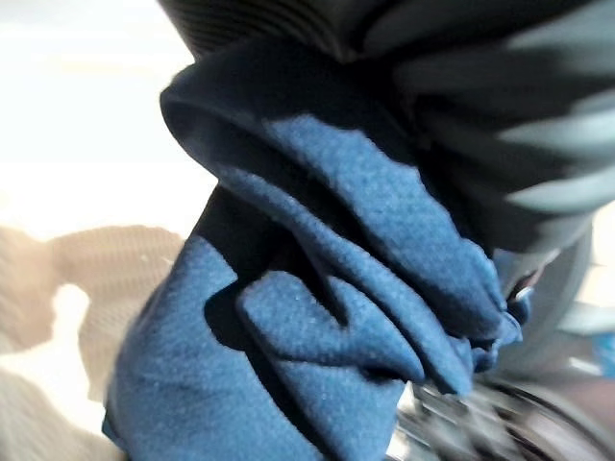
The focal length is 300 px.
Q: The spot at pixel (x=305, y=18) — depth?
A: 2.4 inches
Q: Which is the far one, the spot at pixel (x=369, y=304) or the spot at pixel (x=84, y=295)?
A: the spot at pixel (x=84, y=295)
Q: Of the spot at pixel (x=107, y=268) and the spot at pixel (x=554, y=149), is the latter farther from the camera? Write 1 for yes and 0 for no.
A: 0
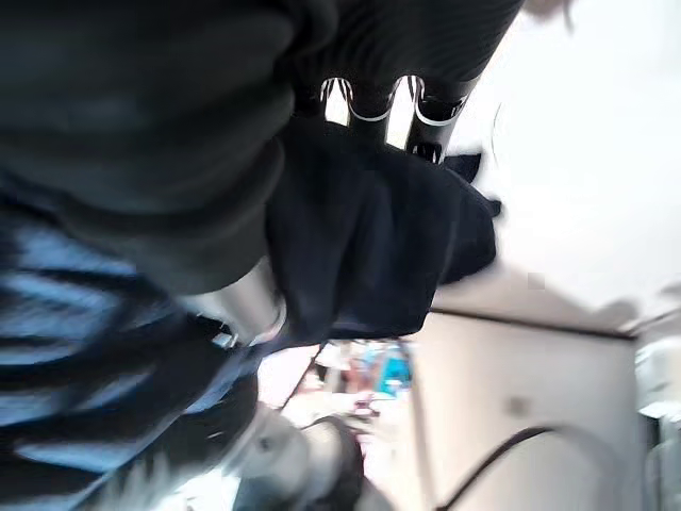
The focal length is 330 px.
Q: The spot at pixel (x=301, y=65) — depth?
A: 3.5 inches
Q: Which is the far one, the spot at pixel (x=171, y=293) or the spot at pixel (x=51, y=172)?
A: the spot at pixel (x=171, y=293)
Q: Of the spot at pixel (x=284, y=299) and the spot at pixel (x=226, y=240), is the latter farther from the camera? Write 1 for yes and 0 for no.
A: 0
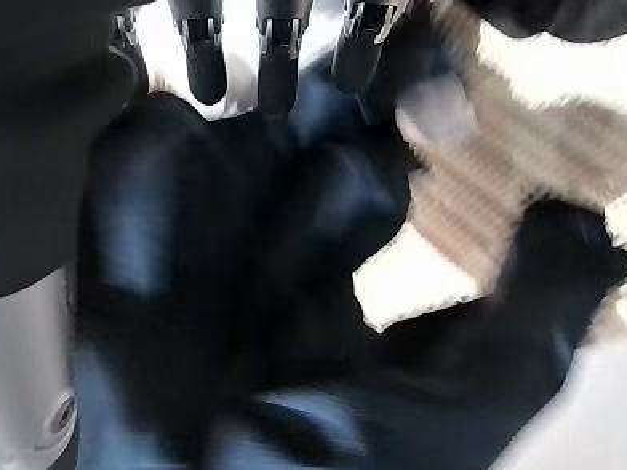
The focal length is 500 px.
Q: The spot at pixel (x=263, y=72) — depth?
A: 6.0 inches
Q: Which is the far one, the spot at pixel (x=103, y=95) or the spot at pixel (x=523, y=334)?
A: the spot at pixel (x=523, y=334)
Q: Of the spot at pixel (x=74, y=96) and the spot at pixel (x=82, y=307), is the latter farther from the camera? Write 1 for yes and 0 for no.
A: 1
